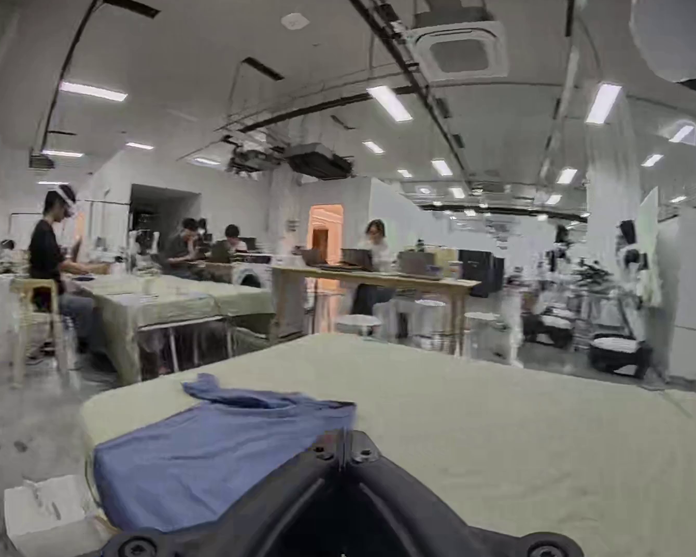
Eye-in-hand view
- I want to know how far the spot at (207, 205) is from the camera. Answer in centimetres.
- 683.5cm
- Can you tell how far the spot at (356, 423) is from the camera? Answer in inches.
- 24.3in
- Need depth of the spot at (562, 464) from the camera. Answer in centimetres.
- 41.7cm
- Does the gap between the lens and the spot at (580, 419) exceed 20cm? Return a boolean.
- true
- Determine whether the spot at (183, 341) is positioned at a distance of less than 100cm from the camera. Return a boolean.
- false
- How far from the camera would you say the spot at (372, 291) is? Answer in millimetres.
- 2920mm
